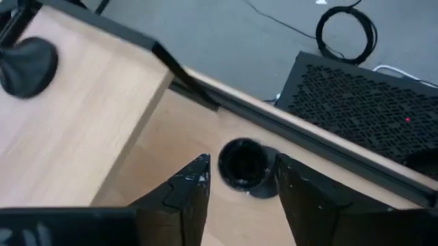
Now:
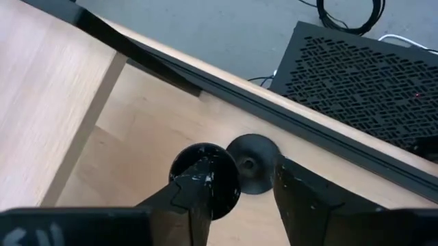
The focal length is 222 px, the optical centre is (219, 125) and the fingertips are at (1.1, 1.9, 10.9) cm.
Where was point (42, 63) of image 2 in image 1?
[107, 78]
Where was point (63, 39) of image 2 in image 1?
[126, 60]
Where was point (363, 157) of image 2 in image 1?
[363, 167]
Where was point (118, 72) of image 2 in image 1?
[165, 87]
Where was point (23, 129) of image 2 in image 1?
[89, 127]
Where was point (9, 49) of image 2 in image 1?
[79, 67]
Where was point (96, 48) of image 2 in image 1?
[152, 68]
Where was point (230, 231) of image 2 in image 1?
[240, 230]
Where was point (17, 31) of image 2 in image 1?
[88, 53]
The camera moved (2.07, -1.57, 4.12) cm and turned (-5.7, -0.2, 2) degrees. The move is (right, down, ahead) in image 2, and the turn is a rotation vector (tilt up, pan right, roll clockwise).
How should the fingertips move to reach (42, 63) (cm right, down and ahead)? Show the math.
Same point in image 1: (107, 78)
Lens distortion: small
Corrected for the turn = (107, 78) rotated by (5.7, 0.2, -2) degrees = (103, 59)
Shift in x = 103 − 42 = 61 px
Pixels from centre = 103 − 219 = -116 px
Depth = (focal length × move right − pixels from centre × move ahead) / shift = (222 × 2.07 − (-116) × 4.12) / 61 = (459.54 − (-477.92)) / 61 = 937.46 / 61 = 15.4 cm
Right of the camera ≈ -12.5 cm
Down from the camera ≈ -4.3 cm
Offset = (right, down, depth) − fingertips = (-12.5, -4.3, 15.4) − (1.1, 1.9, 10.9) = (-13.6, -6.2, 4.5) cm
Is that point where the fingertips would close? no
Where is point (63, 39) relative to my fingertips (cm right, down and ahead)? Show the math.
Same point in image 1: (126, 60)
Lens distortion: small
Corrected for the turn = (126, 60) rotated by (5.7, 0.2, -2) degrees = (121, 39)
Shift in x = 121 − 63 = 58 px
Pixels from centre = 121 − 219 = -98 px
Depth = (focal length × move right − pixels from centre × move ahead) / shift = (222 × 2.07 − (-98) × 4.12) / 58 = (459.54 − (-403.76)) / 58 = 863.3 / 58 = 14.9 cm
Right of the camera = (x − centre x) × depth / focal length = (63 − 219) × 14.9 / 222 = -10.5 cm
Down from the camera = (y − centre y) × depth / focal length = (39 − 125) × 14.9 / 222 = -5.8 cm
Offset = (right, down, depth) − fingertips = (-10.5, -5.8, 14.9) − (1.1, 1.9, 10.9) = (-11.6, -7.7, 4.0) cm
Is that point where the fingertips would close? no
